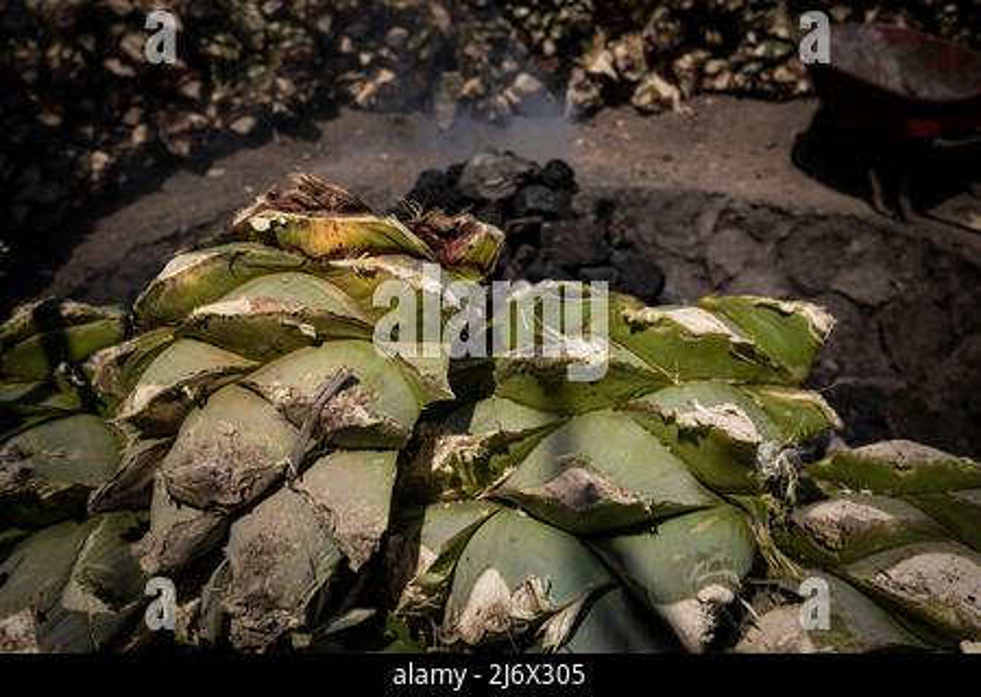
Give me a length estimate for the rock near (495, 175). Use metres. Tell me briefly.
I'd say 0.29 m.
